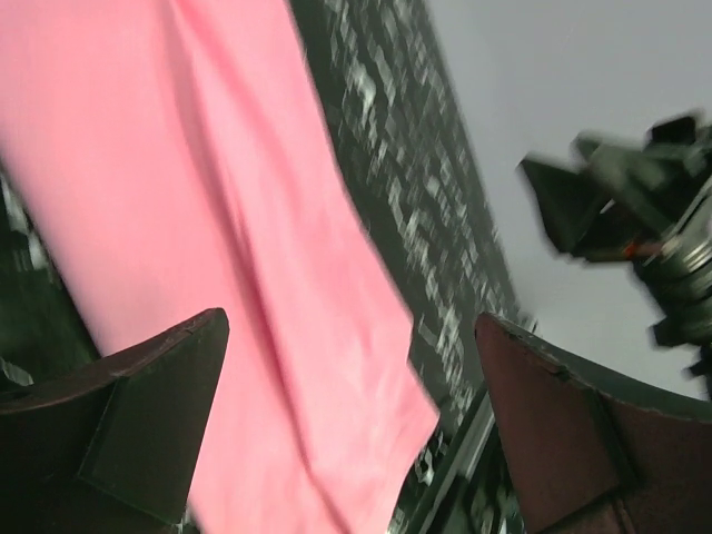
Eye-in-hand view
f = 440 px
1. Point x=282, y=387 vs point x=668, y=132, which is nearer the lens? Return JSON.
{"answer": "point x=282, y=387"}
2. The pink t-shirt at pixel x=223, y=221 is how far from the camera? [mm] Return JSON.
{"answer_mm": 242}
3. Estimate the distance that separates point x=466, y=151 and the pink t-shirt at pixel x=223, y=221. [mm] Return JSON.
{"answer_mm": 465}
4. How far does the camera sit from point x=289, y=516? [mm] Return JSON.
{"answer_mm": 236}
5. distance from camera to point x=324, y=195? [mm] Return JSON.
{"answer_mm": 318}
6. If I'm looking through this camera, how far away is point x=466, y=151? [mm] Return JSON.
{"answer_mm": 620}
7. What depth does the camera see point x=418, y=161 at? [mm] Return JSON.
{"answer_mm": 484}
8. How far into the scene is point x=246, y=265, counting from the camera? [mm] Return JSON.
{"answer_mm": 249}
